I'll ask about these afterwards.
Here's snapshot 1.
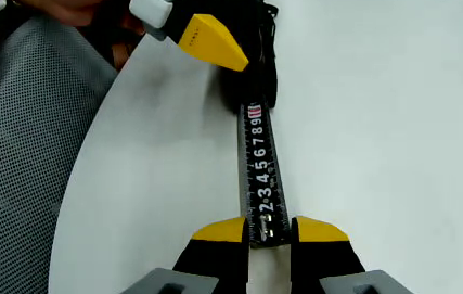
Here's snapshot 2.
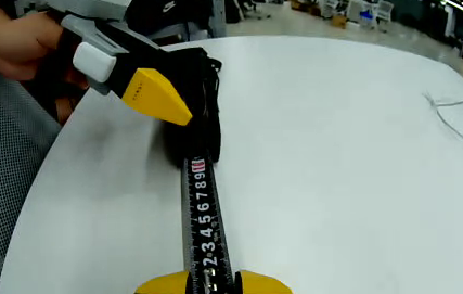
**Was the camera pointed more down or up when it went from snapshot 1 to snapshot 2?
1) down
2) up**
2) up

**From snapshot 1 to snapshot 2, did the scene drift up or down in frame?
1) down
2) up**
1) down

